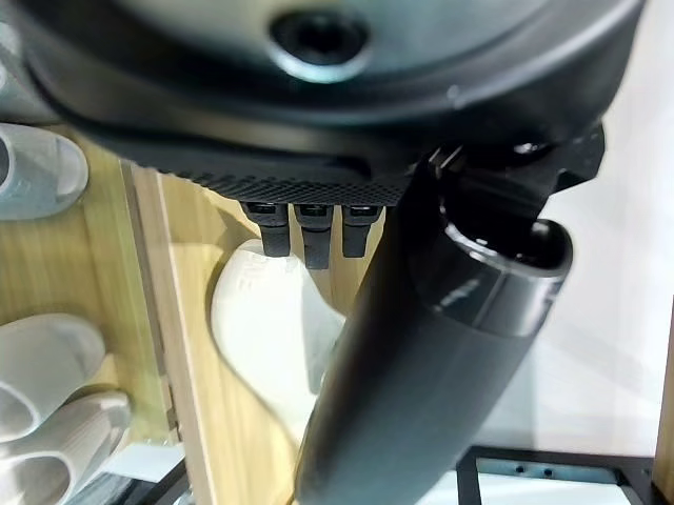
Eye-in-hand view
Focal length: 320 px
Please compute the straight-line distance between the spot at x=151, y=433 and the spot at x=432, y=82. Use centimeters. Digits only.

51.5

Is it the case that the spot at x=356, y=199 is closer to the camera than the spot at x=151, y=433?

Yes

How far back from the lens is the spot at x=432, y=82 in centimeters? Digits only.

4.6

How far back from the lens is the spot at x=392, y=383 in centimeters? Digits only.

6.5

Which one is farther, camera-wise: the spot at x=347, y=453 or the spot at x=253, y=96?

spot at x=347, y=453

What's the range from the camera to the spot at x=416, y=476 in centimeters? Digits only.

7.6

